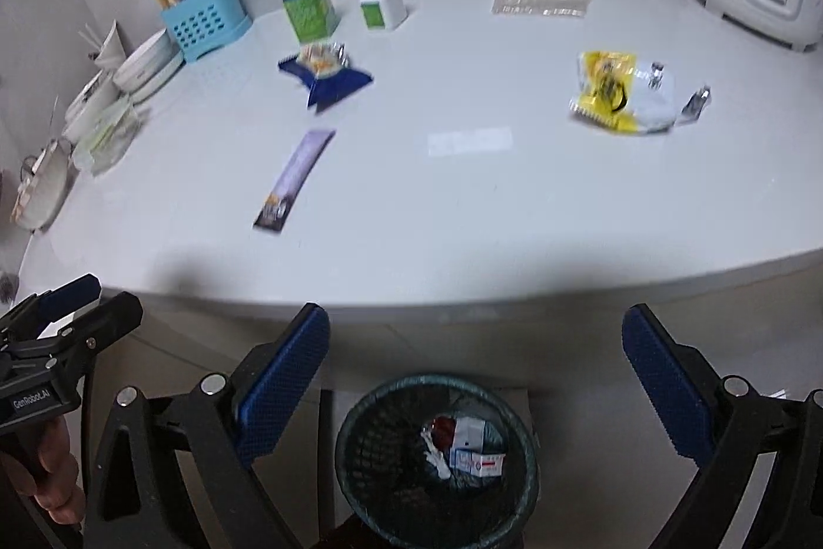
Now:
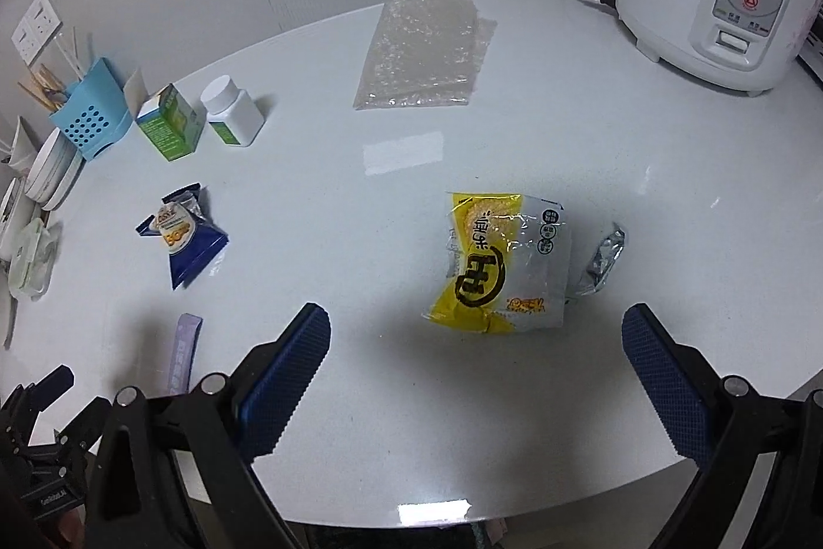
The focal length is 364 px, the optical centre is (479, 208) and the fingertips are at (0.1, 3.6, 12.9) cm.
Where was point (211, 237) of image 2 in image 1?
[356, 75]
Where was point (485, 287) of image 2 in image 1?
[614, 101]
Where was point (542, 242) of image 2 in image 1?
[652, 82]
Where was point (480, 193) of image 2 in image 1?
[604, 52]
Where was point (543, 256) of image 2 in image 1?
[653, 91]
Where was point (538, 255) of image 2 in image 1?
[649, 91]
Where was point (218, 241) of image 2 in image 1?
[362, 79]
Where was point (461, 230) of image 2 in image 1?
[591, 71]
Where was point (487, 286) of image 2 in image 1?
[615, 101]
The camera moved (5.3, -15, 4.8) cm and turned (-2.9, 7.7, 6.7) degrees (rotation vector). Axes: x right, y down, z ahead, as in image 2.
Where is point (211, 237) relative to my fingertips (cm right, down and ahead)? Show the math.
Match in image 1: (356, 75)
Lens distortion: too large to triangulate
Estimated depth ≈ 24.1 cm
Right of the camera ≈ -22.2 cm
Down from the camera ≈ 2.4 cm
Offset = (right, down, depth) - fingertips = (-22.2, 2.4, 24.1) - (0.1, 3.6, 12.9) = (-22.3, -1.2, 11.2) cm
Is that point where the fingertips would close? no
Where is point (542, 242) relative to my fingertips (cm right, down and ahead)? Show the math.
Match in image 1: (652, 82)
Lens distortion: too large to triangulate
Estimated depth ≈ 21.8 cm
Right of the camera = (x - centre x) · depth / focal length = (542 - 479) · 21.8 / 364 = 3.8 cm
Down from the camera = (y - centre y) · depth / focal length = (242 - 208) · 21.8 / 364 = 2.0 cm
Offset = (right, down, depth) - fingertips = (3.8, 2.0, 21.8) - (0.1, 3.6, 12.9) = (3.7, -1.6, 8.9) cm
Is that point where the fingertips would close? no
